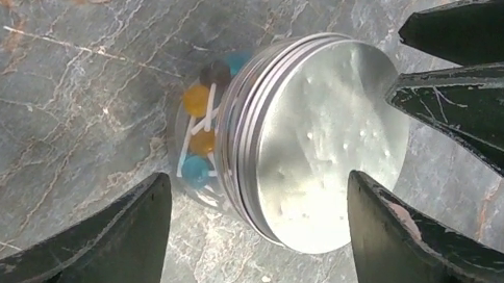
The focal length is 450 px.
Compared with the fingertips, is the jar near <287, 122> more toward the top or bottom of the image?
Top.
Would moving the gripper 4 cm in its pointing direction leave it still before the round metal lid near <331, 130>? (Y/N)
N.
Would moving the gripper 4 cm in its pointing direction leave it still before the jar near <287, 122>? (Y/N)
N.
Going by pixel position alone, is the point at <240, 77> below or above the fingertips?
Above.
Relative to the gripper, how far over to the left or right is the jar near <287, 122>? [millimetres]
right: 10
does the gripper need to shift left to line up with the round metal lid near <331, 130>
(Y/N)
N.
